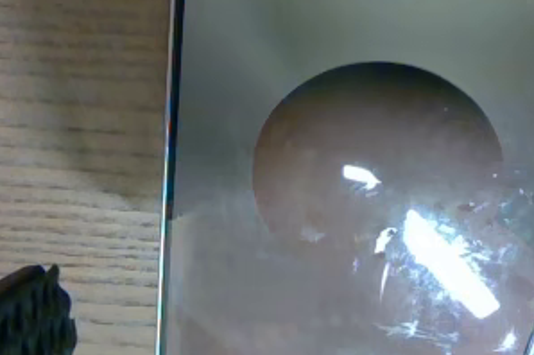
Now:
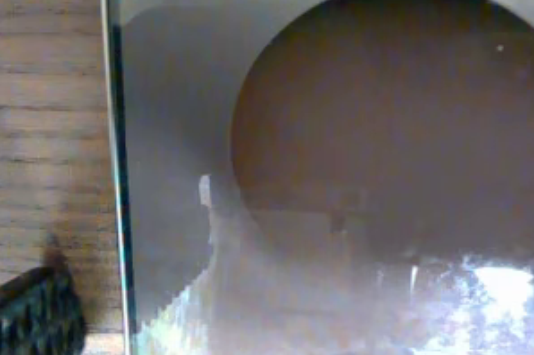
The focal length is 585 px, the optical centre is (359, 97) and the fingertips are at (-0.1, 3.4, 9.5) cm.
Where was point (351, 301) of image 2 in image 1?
[332, 286]
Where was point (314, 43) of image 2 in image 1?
[316, 99]
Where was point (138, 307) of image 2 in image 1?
[172, 280]
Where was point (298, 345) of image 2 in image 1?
[290, 319]
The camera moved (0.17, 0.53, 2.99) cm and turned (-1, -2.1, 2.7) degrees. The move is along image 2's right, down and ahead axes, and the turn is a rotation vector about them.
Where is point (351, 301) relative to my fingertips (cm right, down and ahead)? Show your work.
Same point in image 1: (332, 286)
Lens distortion: small
With the camera's turn undone = (332, 286) rotated by (1, 2.1, -2.7) degrees = (362, 275)
Shift in y = 275 - 301 = -26 px
Pixels from centre = 275 - 97 = 178 px
Depth = (focal length × move down - pixels from centre × move ahead) / shift = (585 × 0.53 - 178 × 2.99) / (-26) = (310.05 - 532.22) / (-26) = -222.17 / (-26) = 8.5 cm
Right of the camera = (x - centre x) × depth / focal length = (351 - 359) × 8.5 / 585 = -0.1 cm
Down from the camera = (y - centre y) × depth / focal length = (301 - 97) × 8.5 / 585 = 3.0 cm
Offset = (right, down, depth) - fingertips = (-0.1, 3.0, 8.5) - (-0.1, 3.4, 9.5) = (0.0, -0.4, -1.0) cm
Between the fingers? yes
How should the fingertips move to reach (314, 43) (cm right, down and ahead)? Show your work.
Same point in image 1: (316, 99)
Lens distortion: small
With the camera's turn undone = (316, 99) rotated by (1, 2.1, -2.7) degrees = (337, 90)
Shift in y = 90 - 43 = 47 px
Pixels from centre = 90 - 97 = -7 px
Depth = (focal length × move down - pixels from centre × move ahead) / shift = (585 × 0.53 - (-7) × 2.99) / 47 = (310.05 - (-20.93)) / 47 = 330.98 / 47 = 7.0 cm
Right of the camera = (x - centre x) × depth / focal length = (314 - 359) × 7.0 / 585 = -0.5 cm
Down from the camera = (y - centre y) × depth / focal length = (43 - 97) × 7.0 / 585 = -0.6 cm
Offset = (right, down, depth) - fingertips = (-0.5, -0.6, 7.0) - (-0.1, 3.4, 9.5) = (-0.4, -4.0, -2.5) cm
Between the fingers? no
